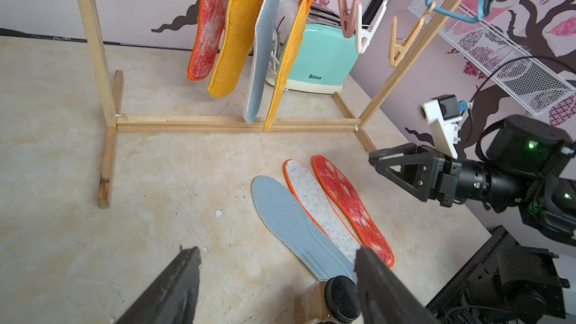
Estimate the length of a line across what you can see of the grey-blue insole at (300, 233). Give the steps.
Physical size ≈ 6.5 cm
Endpoints: (287, 245), (313, 222)
Apparent size = √((313 - 287)² + (245 - 222)²) = 35 px
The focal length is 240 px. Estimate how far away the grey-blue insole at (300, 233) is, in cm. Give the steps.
Depth = focal length × physical size / apparent size = 240 × 6.5 / 35 = 44.6 cm
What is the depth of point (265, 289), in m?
0.347
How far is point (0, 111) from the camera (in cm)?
36.9
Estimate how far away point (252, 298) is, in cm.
33.4
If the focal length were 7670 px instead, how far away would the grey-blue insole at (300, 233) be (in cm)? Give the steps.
Depth = focal length × physical size / apparent size = 7670 × 6.5 / 35 = 1424.4 cm
